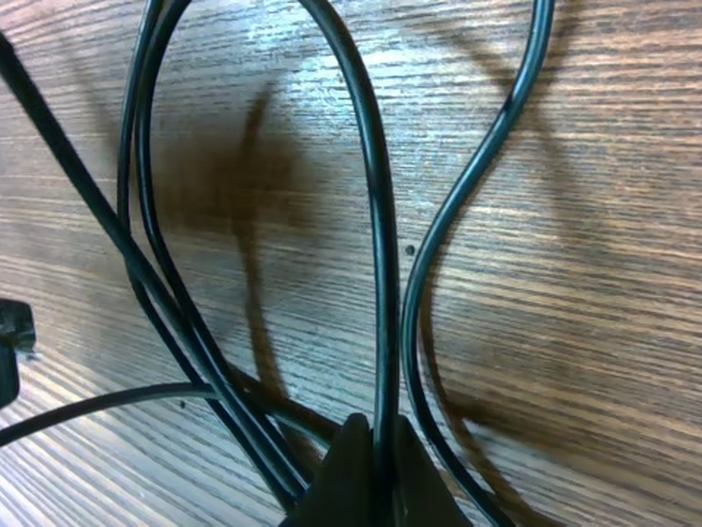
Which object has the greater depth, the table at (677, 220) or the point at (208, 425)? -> point at (208, 425)
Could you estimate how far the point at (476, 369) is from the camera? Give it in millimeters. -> 99
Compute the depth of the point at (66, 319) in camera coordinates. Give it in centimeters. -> 19.5
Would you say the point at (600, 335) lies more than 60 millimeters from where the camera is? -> yes
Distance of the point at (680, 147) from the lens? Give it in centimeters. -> 7.3
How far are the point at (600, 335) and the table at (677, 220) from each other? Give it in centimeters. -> 2.4
